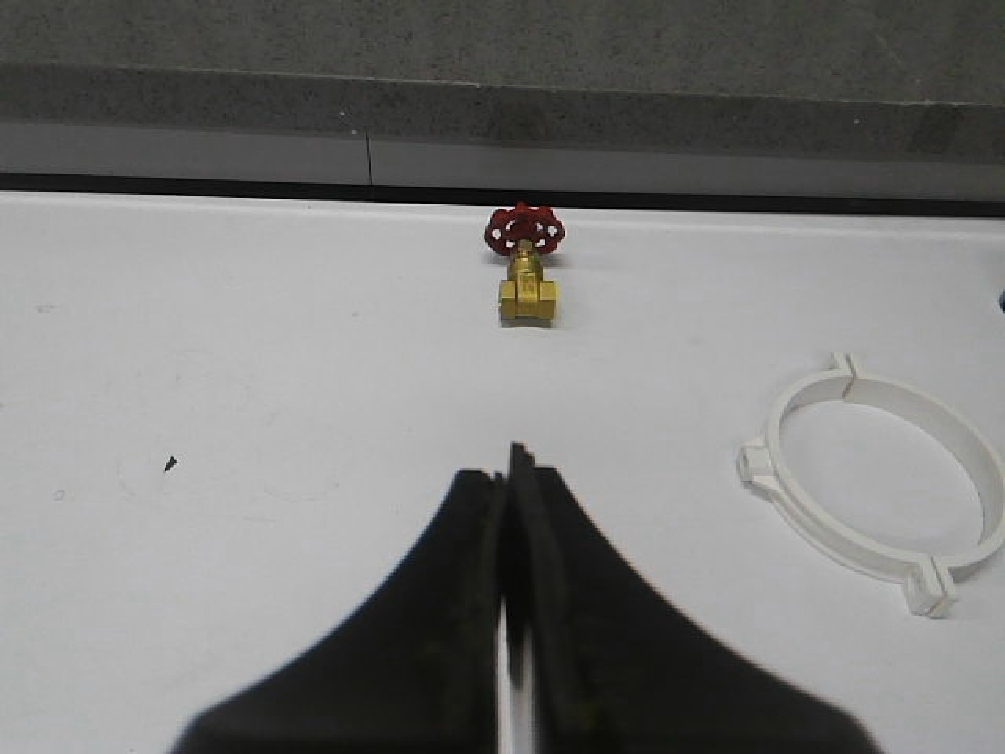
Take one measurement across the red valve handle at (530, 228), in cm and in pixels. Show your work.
Actual span: about 5.0 cm
Endpoints: (485, 230), (562, 227)
Apparent span = sqrt((562 - 485)^2 + (230 - 227)^2) = 77 px
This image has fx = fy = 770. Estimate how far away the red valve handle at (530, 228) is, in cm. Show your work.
Distance = focal length * actual span / apparent span = 770 * 5.0 / 77 = 50.0 cm
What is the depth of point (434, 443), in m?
0.414
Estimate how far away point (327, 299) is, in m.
0.487
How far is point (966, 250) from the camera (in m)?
0.554
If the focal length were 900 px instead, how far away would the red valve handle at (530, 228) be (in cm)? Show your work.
Distance = focal length * actual span / apparent span = 900 * 5.0 / 77 = 58.4 cm
